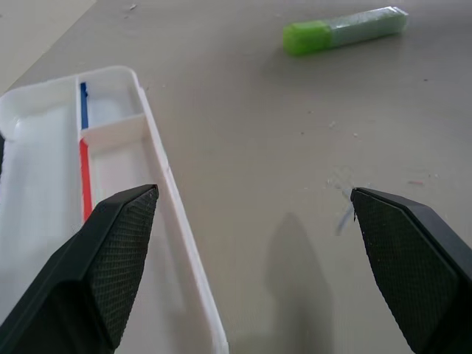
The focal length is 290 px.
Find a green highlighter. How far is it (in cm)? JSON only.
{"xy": [305, 38], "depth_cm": 20.6}
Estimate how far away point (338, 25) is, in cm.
21.4
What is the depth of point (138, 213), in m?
0.083
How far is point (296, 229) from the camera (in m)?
0.125
